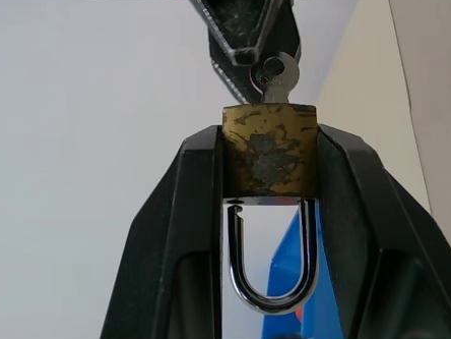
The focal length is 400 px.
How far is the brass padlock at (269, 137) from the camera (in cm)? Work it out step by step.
Actual size ≈ 2.1 cm
Opposite edges: (269, 103), (270, 196)
Size in pixels = √((270 − 269)² + (196 − 103)²) = 93 px
Depth = focal length × actual size / size in pixels = 400 × 2.1 / 93 = 9.0 cm
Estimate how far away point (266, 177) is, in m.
0.090
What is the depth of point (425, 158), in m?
0.372
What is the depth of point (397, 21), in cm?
51.4
